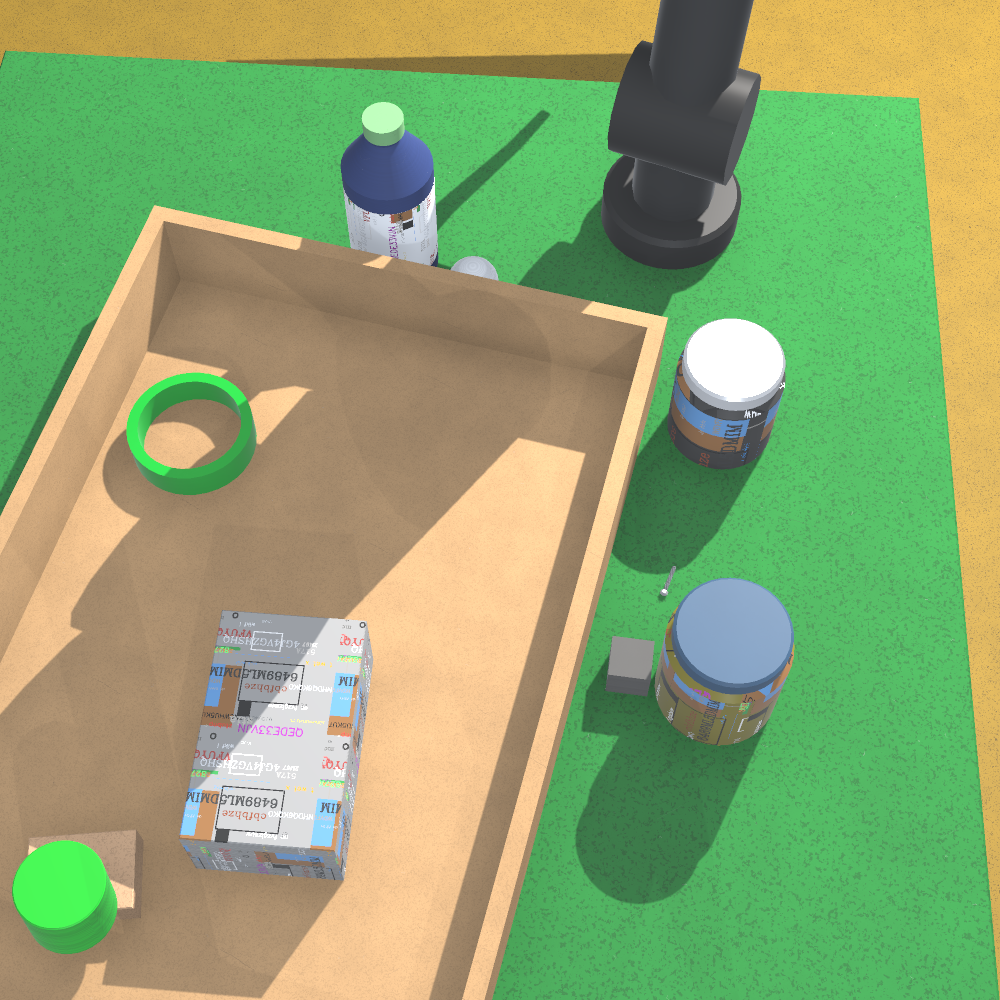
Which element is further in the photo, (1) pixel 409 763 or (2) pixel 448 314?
(2) pixel 448 314

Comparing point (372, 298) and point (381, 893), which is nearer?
point (381, 893)

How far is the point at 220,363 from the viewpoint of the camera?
1.179 meters

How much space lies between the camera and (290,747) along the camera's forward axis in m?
0.957

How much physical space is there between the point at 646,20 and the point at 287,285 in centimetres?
158.9

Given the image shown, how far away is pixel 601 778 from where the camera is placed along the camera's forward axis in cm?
101.8

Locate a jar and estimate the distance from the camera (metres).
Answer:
(726, 393), 1.057 metres

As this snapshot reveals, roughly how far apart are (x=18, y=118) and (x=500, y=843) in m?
0.756

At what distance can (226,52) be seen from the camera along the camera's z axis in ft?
8.336

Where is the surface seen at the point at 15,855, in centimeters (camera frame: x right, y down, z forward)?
(-31.4, 23.0, 98.9)

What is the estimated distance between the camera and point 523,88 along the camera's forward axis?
132.6 centimetres

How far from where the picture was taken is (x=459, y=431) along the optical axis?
1149 millimetres

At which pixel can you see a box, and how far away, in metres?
(279, 746), 0.958 metres

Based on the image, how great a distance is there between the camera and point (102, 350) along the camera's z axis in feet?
3.613

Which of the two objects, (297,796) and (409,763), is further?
(409,763)

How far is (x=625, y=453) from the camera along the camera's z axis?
105.6 centimetres

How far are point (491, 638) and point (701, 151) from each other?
38.7 centimetres

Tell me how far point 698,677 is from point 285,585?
311 millimetres

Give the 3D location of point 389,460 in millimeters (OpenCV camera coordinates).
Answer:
(-82, -29, 1136)
